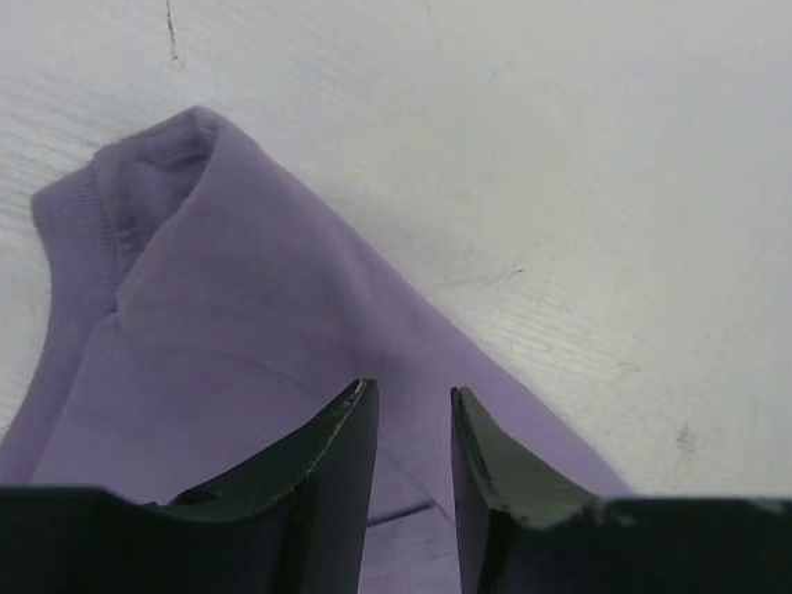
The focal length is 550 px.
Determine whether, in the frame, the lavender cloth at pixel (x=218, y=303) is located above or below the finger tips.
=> above
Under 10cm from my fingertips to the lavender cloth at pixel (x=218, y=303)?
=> yes
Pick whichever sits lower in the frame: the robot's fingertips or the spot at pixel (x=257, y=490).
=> the spot at pixel (x=257, y=490)
